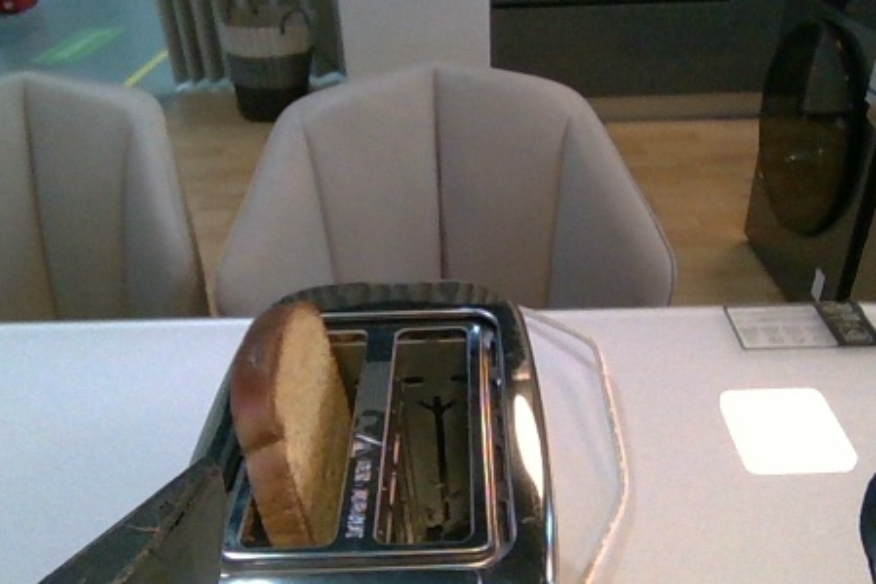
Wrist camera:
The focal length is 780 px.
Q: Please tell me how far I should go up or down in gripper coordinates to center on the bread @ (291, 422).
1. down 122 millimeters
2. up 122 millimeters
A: 1
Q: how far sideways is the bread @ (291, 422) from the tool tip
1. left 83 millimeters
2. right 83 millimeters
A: 1
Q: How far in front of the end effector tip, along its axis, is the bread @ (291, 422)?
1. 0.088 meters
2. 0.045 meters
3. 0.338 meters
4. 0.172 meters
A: 4
